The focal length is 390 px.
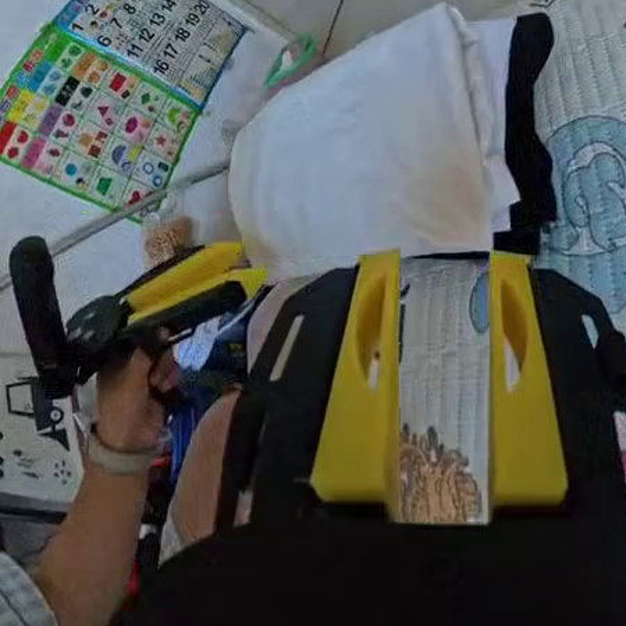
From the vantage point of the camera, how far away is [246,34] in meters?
1.407

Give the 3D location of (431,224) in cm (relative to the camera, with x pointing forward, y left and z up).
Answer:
(22.7, -7.2, 5.4)

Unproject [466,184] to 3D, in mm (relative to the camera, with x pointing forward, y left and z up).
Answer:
(203, -86, 74)

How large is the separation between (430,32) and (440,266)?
0.168m

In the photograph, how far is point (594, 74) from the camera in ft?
0.571

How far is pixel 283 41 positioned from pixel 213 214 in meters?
0.843

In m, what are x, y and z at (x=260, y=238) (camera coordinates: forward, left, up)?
(0.370, 0.051, 0.068)

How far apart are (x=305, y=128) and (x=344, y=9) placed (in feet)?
6.363

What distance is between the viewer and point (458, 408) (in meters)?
0.227

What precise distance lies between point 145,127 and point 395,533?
145.7 centimetres

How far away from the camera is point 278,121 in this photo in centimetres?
33.0

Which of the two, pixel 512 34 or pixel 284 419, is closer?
pixel 284 419

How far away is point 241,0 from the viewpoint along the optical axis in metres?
1.375

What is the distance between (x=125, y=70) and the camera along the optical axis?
1156mm

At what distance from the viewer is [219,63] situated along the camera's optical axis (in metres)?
1.351

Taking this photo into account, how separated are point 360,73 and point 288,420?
270 millimetres

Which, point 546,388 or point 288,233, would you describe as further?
point 288,233

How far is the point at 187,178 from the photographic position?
129.0 centimetres

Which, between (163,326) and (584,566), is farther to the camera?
(163,326)

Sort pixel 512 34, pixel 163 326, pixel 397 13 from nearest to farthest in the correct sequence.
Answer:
1. pixel 512 34
2. pixel 163 326
3. pixel 397 13

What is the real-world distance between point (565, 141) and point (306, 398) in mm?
226

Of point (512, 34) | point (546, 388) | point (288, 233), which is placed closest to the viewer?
point (546, 388)

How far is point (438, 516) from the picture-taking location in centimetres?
22.2
